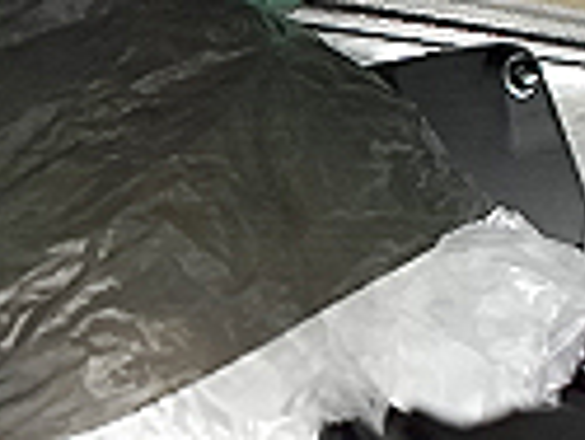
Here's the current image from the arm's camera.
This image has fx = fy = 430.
depth from camera for point x=437, y=105
Measure in cm.
=> 53.8cm
depth from camera for point x=507, y=58
Measure in cm.
=> 55.9cm
depth from camera for point x=582, y=241
Measure in cm.
=> 55.3cm
depth from camera for point x=512, y=72
Measure in cm.
=> 55.8cm
